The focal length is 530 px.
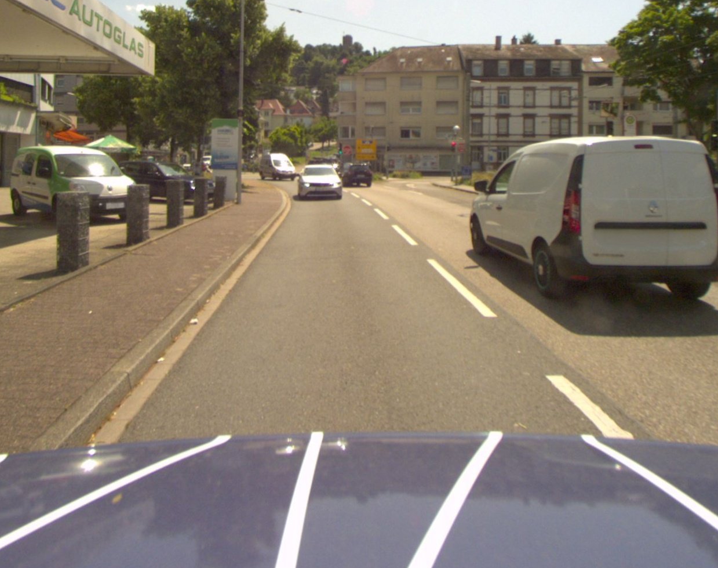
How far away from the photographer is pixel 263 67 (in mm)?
27886

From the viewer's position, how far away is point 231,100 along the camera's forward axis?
28.6m

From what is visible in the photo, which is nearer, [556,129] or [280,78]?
[280,78]

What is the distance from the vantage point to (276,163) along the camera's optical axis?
43119 millimetres

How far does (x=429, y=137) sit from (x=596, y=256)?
58.8 meters

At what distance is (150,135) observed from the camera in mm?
42406

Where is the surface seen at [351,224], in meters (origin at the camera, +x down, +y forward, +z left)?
(-1.56, 13.69, 0.24)

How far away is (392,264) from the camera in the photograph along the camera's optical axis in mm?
8604

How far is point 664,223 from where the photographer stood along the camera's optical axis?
16.1 ft

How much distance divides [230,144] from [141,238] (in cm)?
1091

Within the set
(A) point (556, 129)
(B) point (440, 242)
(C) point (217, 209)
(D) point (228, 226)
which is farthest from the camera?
(A) point (556, 129)

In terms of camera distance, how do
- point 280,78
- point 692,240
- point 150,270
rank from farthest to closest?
1. point 280,78
2. point 150,270
3. point 692,240

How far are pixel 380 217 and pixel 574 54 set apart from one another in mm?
55392

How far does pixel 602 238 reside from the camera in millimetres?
4999

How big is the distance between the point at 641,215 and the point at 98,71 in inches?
476

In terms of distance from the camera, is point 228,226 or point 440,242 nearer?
point 440,242

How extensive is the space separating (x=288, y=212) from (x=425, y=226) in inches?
228

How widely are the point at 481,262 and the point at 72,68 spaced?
418 inches

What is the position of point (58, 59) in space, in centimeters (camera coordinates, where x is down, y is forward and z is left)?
(-512, 1100, 703)

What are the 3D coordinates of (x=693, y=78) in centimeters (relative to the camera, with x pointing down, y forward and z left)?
(-1089, 2771, -1764)

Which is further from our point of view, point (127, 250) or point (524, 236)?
point (127, 250)

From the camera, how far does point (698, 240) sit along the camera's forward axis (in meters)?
4.95

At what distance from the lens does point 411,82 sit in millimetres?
60046
